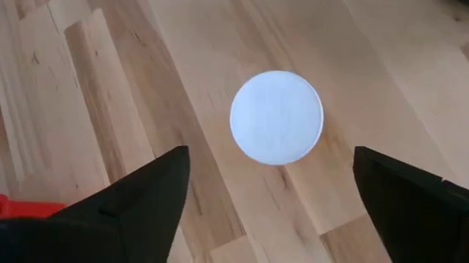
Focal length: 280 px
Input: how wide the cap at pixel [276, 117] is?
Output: It's about 4.4 centimeters across.
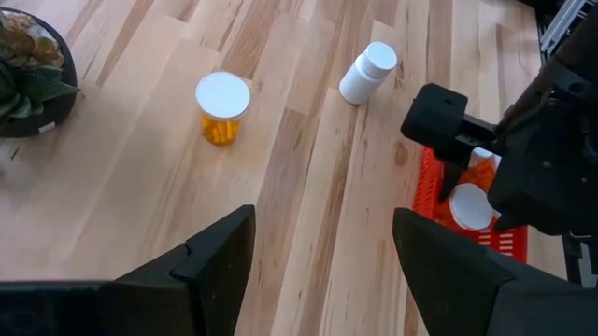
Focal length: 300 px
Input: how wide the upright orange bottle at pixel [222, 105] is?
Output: It's about 3.8 centimeters across.
